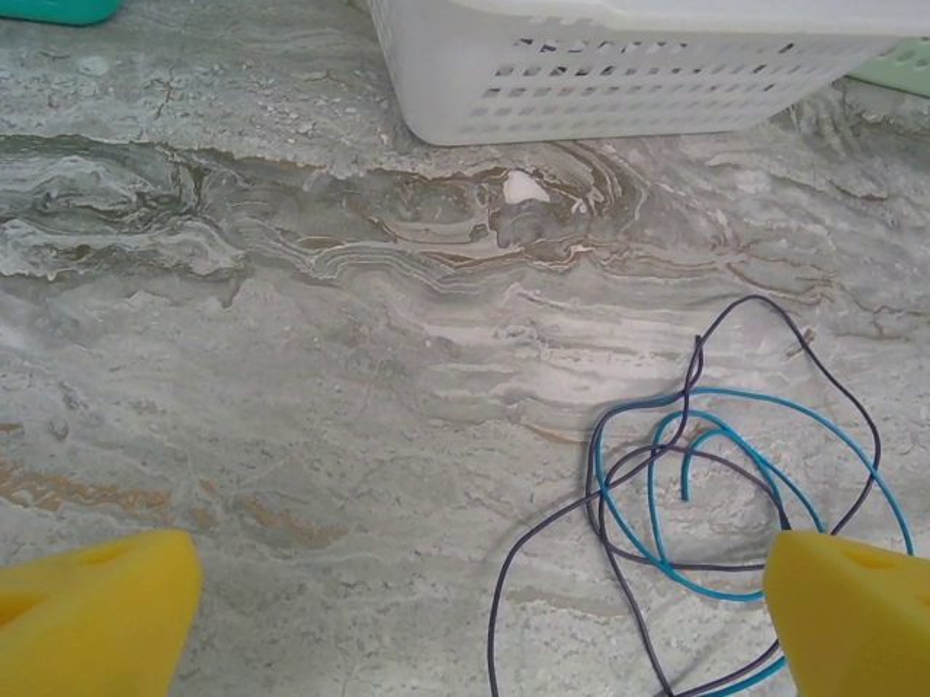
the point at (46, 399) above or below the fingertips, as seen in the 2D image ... above
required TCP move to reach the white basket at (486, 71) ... right 0.1 inches, up 2.9 inches and forward 5.6 inches
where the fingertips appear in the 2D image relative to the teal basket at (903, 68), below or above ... below
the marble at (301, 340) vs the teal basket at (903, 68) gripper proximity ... the marble
